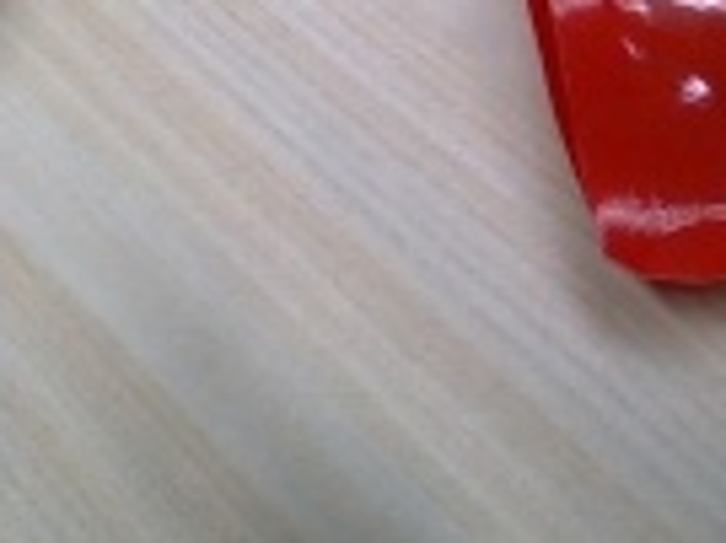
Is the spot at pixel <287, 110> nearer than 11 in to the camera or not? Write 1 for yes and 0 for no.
1
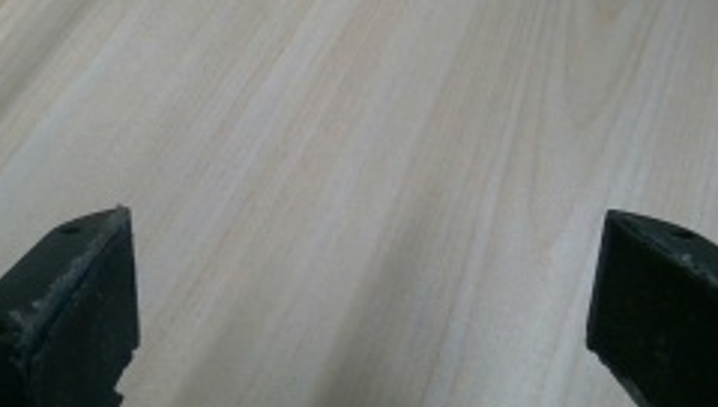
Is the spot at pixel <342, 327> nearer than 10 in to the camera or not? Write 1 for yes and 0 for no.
1
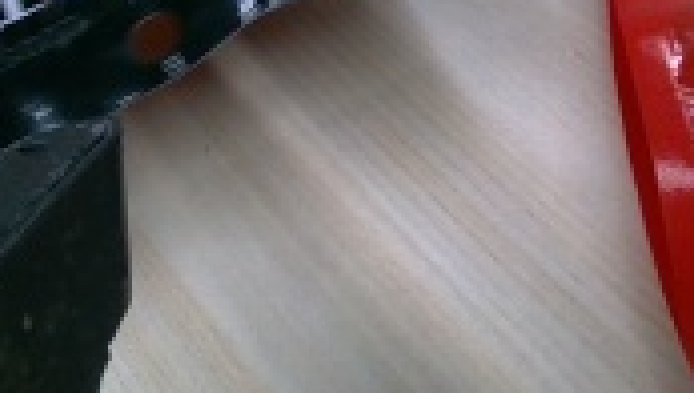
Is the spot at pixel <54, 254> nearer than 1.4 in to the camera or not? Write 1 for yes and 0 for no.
0
